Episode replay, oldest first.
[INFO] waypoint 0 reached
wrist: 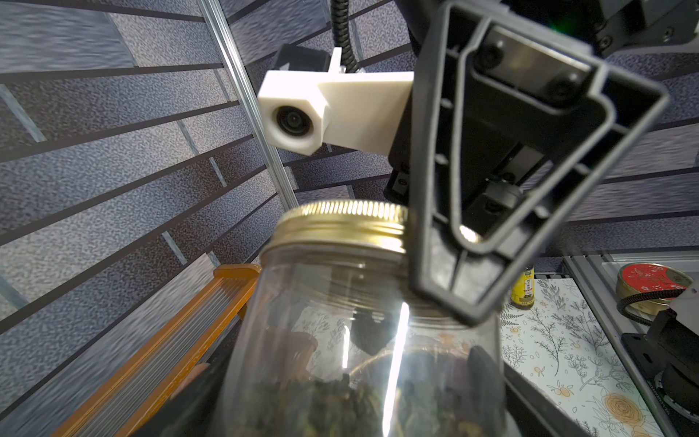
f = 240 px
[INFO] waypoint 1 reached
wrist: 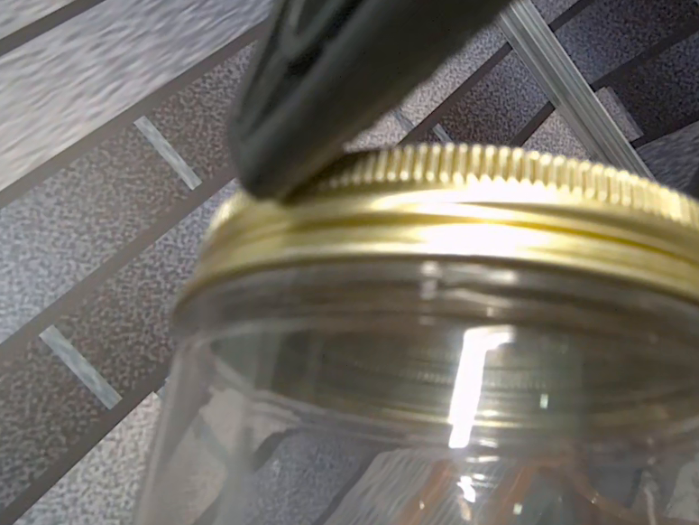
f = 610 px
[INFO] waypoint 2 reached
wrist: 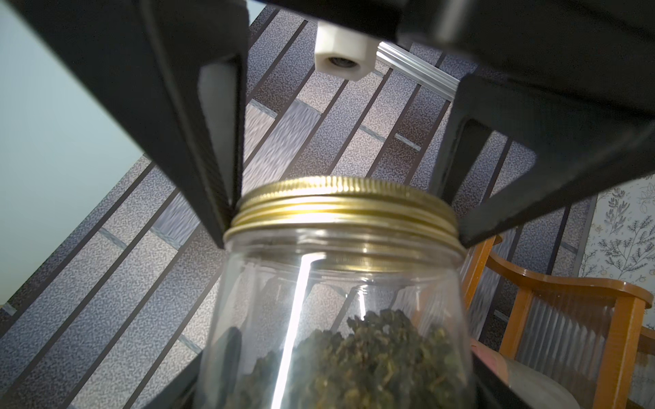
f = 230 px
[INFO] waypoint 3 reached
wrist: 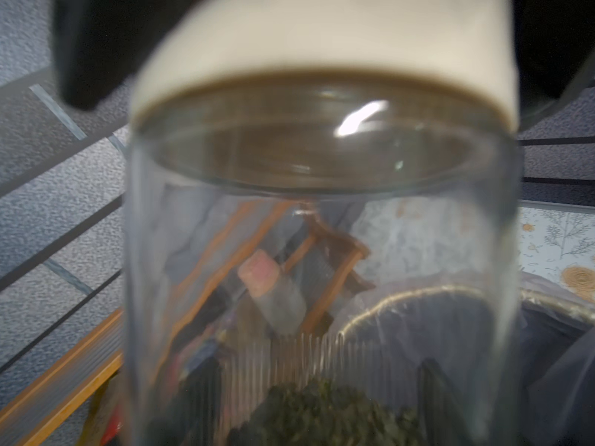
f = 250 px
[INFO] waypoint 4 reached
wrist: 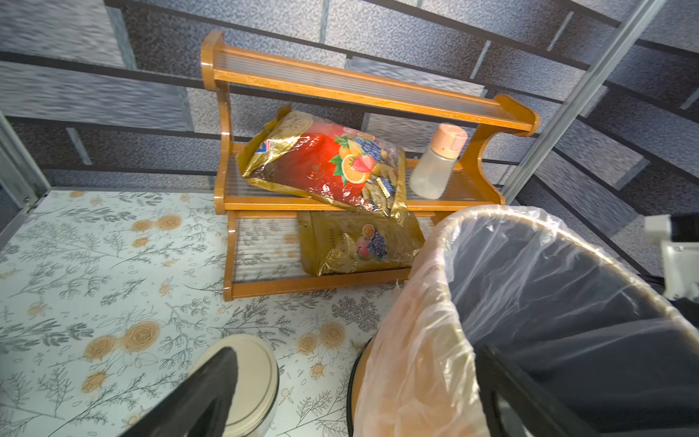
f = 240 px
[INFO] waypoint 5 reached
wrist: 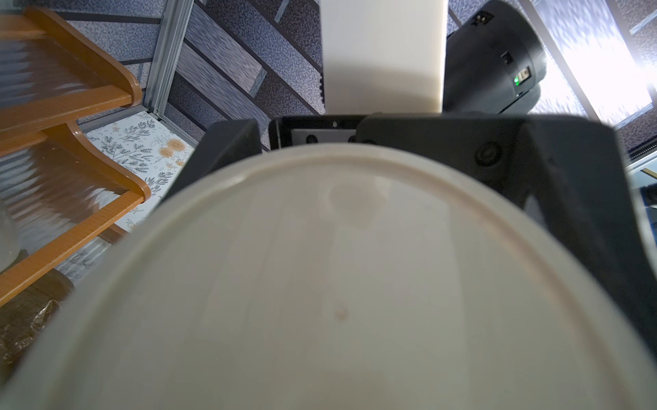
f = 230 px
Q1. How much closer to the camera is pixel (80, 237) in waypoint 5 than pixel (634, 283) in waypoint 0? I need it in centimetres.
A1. 20

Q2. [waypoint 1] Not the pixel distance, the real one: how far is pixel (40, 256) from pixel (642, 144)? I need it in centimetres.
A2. 63

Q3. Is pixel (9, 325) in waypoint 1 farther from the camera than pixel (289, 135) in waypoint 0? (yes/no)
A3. Yes

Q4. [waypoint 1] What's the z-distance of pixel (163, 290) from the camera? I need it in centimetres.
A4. 53

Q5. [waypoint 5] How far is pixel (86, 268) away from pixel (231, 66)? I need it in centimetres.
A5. 50

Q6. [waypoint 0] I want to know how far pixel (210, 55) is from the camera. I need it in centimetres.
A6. 59

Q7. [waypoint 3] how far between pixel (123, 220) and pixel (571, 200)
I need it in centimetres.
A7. 84

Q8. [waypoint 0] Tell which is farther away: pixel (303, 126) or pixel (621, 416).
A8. pixel (621, 416)

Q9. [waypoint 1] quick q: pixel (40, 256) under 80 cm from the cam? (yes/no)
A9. Yes

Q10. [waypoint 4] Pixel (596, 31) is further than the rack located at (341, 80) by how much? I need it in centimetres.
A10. 23

